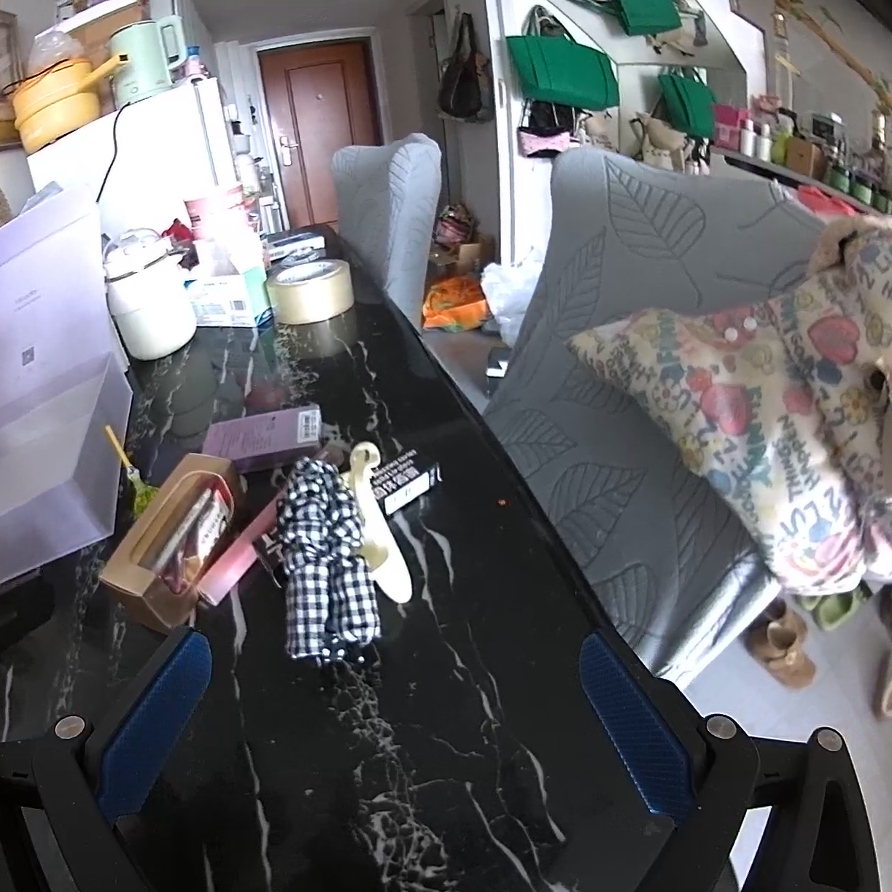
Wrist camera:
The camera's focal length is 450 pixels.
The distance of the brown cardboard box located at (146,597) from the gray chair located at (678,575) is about 14.7 inches.
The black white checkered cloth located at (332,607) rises 2.5 inches from the table.
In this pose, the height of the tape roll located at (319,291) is 1.8 inches.
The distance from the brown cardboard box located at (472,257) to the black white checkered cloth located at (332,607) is 88.9 inches.
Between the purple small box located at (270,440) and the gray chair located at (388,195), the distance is 16.9 inches.
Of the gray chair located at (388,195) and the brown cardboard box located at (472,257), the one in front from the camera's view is the gray chair.
